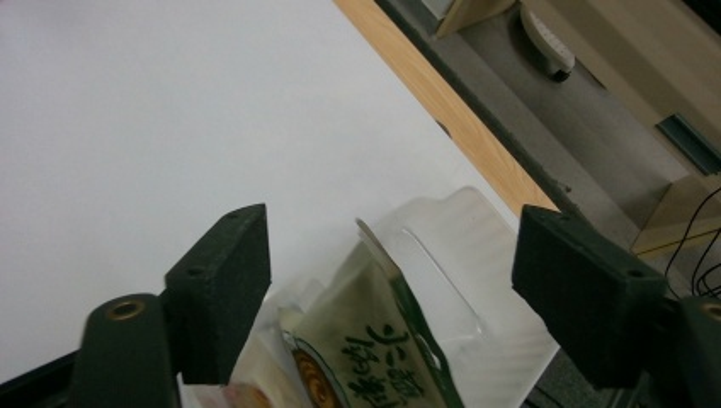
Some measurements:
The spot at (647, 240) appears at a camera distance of 1347 millimeters.
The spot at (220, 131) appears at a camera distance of 337 millimeters.
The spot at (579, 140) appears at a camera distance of 1548 millimeters.
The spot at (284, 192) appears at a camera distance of 332 millimeters.
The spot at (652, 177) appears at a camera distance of 1608 millimeters.
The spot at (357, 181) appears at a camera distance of 364 millimeters.
